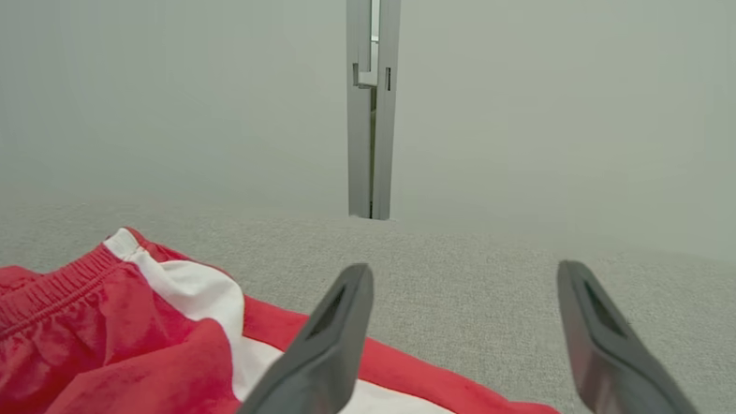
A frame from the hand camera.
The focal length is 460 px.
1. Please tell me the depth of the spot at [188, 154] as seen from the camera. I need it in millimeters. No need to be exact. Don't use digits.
Eight hundred ninety-seven millimetres
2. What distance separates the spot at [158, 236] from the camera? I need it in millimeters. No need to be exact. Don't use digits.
Four hundred fifty-nine millimetres
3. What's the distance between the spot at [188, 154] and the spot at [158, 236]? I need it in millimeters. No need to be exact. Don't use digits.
Four hundred seventy-one millimetres
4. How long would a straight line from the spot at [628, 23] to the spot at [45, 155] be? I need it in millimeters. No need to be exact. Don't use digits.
One thousand forty-eight millimetres
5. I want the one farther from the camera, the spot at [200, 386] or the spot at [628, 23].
The spot at [628, 23]
